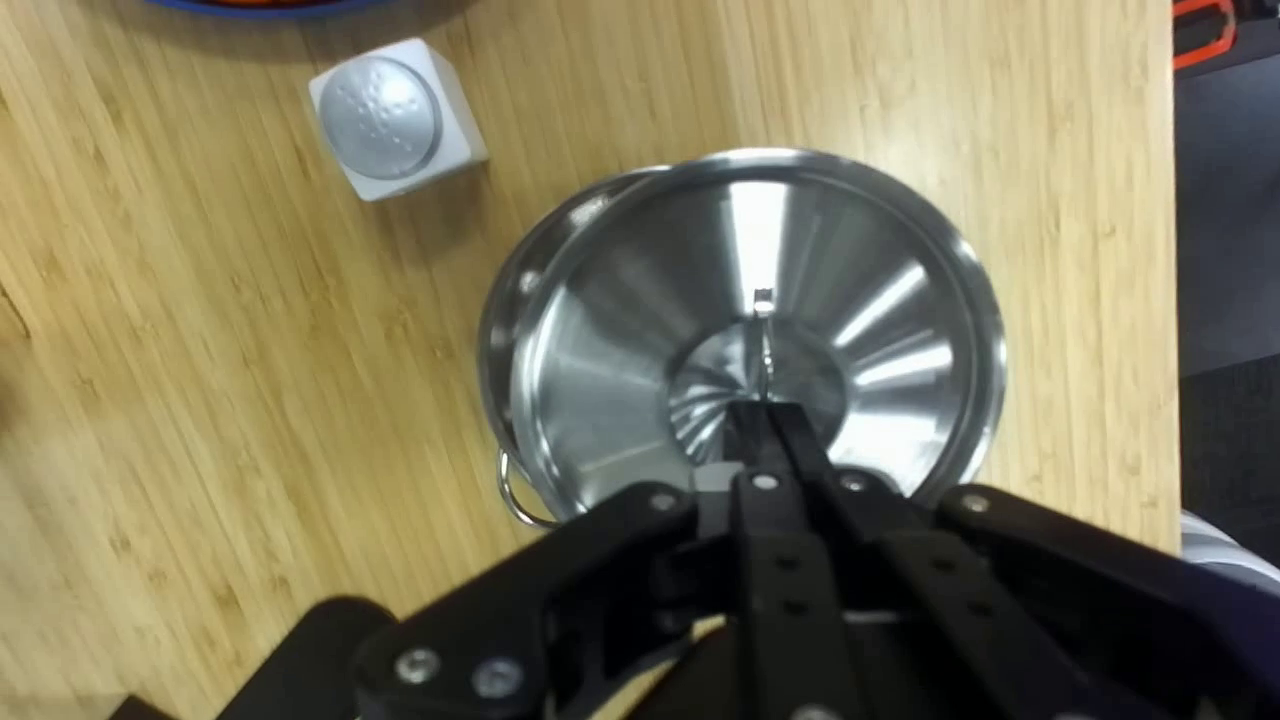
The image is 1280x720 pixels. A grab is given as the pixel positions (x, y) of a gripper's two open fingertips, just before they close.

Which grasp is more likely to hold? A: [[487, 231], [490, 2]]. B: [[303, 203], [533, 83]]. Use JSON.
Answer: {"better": "B", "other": "slips"}

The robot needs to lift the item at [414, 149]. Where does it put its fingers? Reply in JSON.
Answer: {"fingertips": [[396, 0], [415, 230]]}

